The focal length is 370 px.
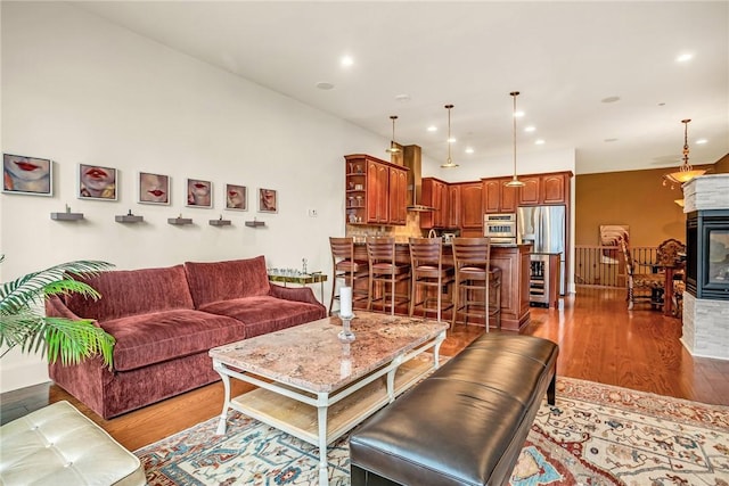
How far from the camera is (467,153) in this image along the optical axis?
26.5ft

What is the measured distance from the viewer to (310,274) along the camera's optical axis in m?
4.22

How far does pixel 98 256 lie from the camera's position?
3104 mm

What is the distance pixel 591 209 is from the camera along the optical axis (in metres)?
10.4

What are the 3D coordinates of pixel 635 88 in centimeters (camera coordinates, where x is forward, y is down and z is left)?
(449, -190, -332)

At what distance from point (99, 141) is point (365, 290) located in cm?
362

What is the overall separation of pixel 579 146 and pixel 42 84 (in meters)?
8.20

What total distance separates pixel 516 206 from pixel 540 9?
17.2 ft

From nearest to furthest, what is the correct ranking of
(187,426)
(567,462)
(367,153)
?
(567,462)
(187,426)
(367,153)

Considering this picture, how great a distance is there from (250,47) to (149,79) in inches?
39.1

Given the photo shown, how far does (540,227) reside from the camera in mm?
7449

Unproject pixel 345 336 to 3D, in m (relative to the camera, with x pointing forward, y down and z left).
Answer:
(2.29, 0.59, 0.12)

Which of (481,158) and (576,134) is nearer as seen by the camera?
(576,134)

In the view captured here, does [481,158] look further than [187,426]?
Yes

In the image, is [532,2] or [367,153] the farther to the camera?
[367,153]

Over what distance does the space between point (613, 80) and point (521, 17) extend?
1.97 metres

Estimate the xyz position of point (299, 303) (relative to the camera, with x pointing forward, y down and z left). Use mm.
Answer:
(3648, 601, 653)

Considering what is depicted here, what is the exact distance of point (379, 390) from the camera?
7.30ft

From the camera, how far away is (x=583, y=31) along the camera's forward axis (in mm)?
3287

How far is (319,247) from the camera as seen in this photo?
549 cm

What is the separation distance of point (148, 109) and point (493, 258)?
413 centimetres

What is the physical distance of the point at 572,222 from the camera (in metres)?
7.40

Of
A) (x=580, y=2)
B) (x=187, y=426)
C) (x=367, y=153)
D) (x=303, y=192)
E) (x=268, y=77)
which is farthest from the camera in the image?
(x=367, y=153)
